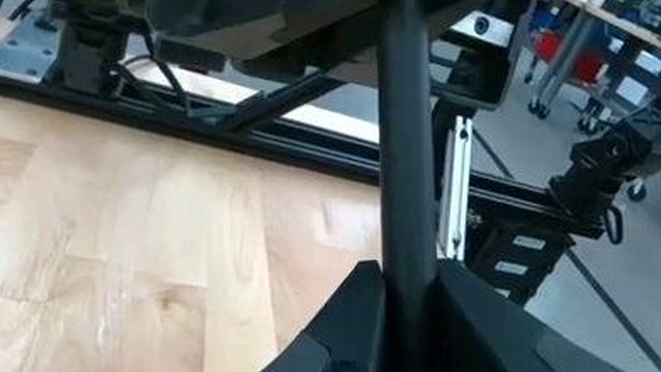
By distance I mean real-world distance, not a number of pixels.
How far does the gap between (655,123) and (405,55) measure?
0.62 m

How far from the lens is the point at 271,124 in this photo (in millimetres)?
597

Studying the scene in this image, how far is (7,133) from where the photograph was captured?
446 mm

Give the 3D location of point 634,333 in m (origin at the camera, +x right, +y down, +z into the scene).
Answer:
(1.214, 0.590, 2.142)

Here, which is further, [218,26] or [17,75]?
[17,75]

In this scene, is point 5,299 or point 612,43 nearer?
point 5,299

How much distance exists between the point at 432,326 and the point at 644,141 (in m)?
0.62

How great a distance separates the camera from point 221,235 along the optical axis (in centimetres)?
43.7

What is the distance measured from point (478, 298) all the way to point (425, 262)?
0.01 meters

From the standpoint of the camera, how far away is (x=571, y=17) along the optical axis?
4351mm

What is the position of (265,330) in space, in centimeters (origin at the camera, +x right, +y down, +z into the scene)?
(-4.2, 9.6, 36.7)

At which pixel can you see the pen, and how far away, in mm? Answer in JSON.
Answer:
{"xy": [403, 355], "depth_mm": 90}

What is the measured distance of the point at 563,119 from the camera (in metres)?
4.39

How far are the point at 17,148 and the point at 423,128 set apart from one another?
16.84 inches

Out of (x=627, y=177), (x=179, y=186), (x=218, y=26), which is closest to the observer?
(x=218, y=26)

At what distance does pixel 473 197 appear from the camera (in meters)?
0.64

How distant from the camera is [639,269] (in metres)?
2.67

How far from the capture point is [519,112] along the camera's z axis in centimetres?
413.5
